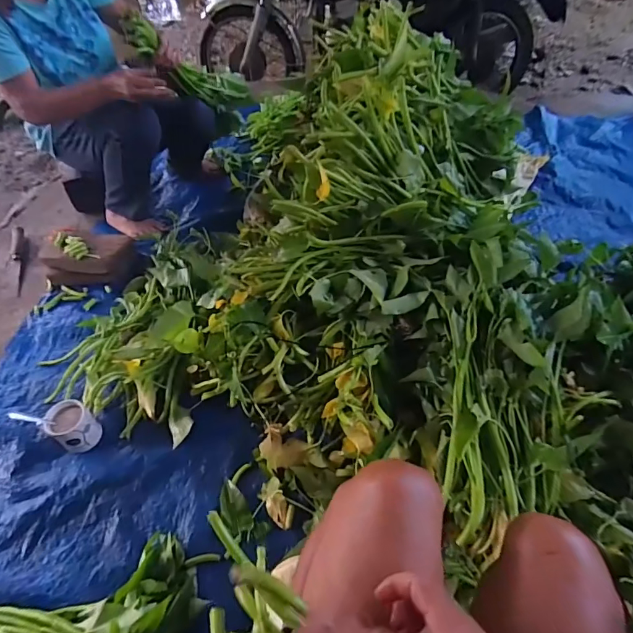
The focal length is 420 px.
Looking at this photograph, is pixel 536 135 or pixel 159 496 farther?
pixel 536 135

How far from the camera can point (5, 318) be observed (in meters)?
1.20

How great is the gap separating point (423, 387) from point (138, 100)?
967mm

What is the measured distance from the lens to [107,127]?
1152mm

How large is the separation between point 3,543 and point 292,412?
24.22 inches

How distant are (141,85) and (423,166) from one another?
717 millimetres

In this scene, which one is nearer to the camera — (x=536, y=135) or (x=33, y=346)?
(x=33, y=346)

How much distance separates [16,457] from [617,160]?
211.9cm

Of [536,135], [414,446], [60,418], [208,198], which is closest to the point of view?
[414,446]

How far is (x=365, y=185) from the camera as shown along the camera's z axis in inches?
38.34

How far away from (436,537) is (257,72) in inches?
98.49

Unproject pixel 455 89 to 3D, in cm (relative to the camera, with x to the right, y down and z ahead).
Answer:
(37.2, -60.9, 113.4)

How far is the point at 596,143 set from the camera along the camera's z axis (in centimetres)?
171.1

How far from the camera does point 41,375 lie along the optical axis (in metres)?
1.07

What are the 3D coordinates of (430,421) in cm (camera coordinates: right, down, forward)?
(22.1, 20.3, 82.1)

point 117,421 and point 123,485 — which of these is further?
point 117,421

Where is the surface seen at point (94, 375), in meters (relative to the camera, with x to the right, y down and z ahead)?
(-0.521, 0.139, 0.995)

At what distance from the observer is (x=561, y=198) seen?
1482 mm

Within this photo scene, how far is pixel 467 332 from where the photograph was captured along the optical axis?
2.676 feet

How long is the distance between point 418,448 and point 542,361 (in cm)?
27.4

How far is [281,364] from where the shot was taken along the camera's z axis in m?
0.90

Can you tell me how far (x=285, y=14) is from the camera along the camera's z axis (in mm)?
2164

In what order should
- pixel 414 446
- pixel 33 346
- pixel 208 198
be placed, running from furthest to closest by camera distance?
pixel 208 198 → pixel 33 346 → pixel 414 446
